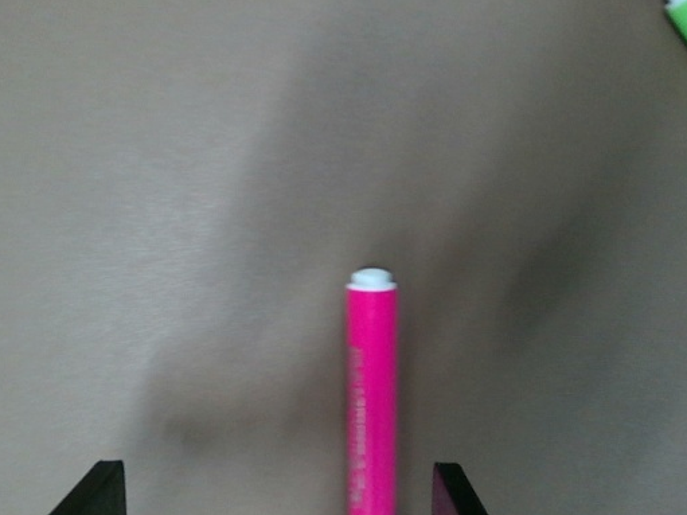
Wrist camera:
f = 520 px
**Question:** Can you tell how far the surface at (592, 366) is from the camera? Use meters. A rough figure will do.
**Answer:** 0.18

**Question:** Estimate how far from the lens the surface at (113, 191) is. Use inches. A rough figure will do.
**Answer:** 7

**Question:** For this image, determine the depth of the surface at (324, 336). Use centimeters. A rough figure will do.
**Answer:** 17

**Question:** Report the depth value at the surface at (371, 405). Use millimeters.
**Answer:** 163

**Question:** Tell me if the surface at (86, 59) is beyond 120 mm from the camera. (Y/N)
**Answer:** Y

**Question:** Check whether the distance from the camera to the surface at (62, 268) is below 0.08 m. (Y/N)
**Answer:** N

